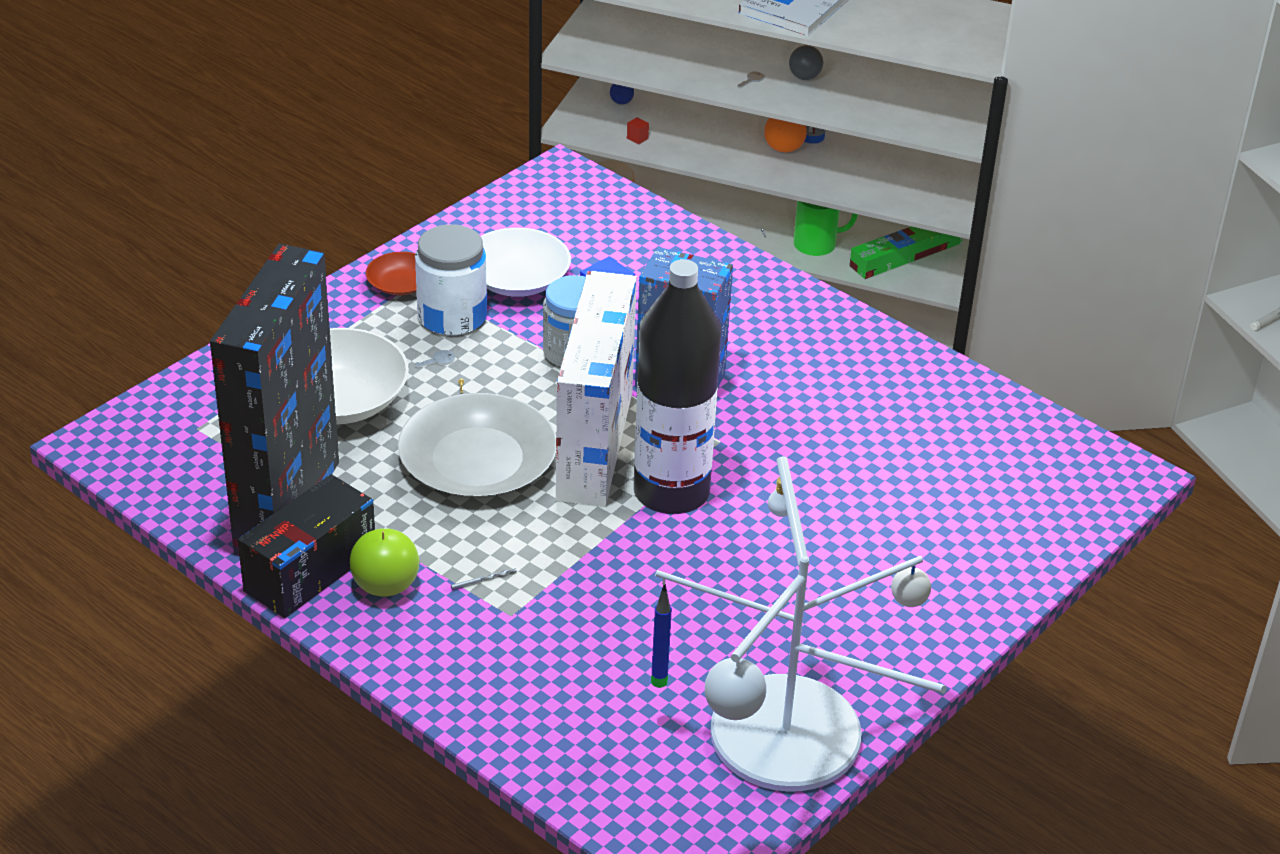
* **distance from camera to the marker near 661,640:** 221 centimetres.
* **estimated depth of the box near 595,388:** 244 centimetres.
* **3D distance between the marker near 661,640 and the box near 595,388:** 34 centimetres.
* **camera-nearest of the bowl near 393,273 and the spot at 353,576:** The spot at 353,576.
* **further back: the spot at 481,243 or the spot at 1154,131:** The spot at 1154,131.
* **camera range to the spot at 258,636:** 352 centimetres.
* **more remote of the spot at 842,831 and the spot at 335,351:** The spot at 842,831.
